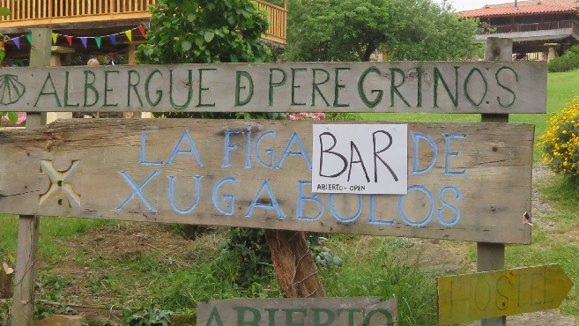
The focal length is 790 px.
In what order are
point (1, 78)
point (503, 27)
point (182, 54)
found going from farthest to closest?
point (503, 27) > point (182, 54) > point (1, 78)

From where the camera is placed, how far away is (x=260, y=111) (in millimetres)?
3066

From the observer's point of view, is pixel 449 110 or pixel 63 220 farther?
pixel 63 220

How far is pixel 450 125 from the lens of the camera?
280 cm

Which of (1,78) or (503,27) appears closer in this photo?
(1,78)

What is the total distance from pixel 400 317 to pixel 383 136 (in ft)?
3.10

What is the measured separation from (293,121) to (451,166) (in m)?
0.59

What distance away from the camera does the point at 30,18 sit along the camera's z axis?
59.2ft

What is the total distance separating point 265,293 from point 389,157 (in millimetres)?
1230

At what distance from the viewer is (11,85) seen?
130 inches

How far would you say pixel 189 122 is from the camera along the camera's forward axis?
3.06 m

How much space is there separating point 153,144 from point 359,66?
0.87m

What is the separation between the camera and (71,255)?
16.1ft

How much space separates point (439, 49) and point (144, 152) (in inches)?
874

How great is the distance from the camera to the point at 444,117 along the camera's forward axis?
15.8 m

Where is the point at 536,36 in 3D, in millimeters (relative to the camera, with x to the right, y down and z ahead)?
(11359, -5798, 36982)

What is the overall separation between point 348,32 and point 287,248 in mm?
20350

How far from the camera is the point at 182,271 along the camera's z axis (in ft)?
13.6

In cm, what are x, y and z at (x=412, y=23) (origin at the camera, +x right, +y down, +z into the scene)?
(373, -421, 2427)

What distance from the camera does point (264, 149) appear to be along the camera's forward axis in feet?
9.89

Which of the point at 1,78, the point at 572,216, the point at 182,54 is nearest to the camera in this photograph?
the point at 1,78

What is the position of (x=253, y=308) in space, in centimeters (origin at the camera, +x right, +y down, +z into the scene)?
(-14, 56, 304)

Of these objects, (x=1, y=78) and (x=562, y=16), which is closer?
(x=1, y=78)
